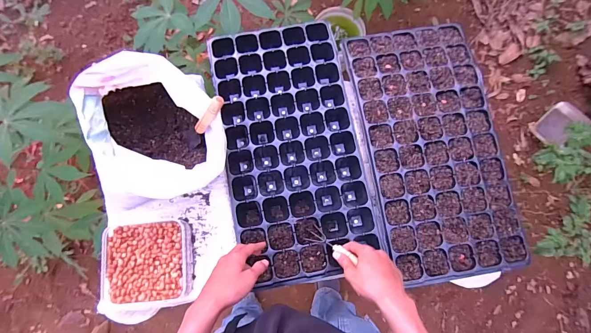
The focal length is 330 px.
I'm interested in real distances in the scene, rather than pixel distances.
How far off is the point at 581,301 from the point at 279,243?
167.9cm

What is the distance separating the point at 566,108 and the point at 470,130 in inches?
41.99

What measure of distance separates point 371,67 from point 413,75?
0.090 meters

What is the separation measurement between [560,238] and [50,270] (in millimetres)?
1659

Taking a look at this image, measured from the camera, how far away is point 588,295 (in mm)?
1520

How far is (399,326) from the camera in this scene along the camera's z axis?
44.7cm

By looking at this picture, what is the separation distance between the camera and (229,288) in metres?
0.486

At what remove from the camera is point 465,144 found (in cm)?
67.8

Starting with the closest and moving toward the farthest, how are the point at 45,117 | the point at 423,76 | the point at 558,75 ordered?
the point at 423,76 → the point at 45,117 → the point at 558,75

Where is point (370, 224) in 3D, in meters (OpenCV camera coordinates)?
(0.147, 0.113, 0.652)

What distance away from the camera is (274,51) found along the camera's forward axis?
0.720 meters

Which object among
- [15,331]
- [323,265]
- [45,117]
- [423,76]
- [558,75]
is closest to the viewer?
[323,265]

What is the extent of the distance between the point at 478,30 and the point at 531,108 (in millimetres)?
441

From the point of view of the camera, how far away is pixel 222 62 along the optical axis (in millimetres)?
722

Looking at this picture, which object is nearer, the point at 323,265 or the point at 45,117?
the point at 323,265

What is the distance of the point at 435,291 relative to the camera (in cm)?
147.6

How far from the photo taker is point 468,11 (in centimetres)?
155.5

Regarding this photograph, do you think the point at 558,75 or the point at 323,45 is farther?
the point at 558,75

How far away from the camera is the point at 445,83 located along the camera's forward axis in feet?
2.296

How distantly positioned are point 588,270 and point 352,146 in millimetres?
1586

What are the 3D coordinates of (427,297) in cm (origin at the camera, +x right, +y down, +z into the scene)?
(58.3, 57.7, 146.9)

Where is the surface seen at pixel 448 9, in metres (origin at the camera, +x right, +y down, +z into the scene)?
(0.704, -0.721, 1.527)
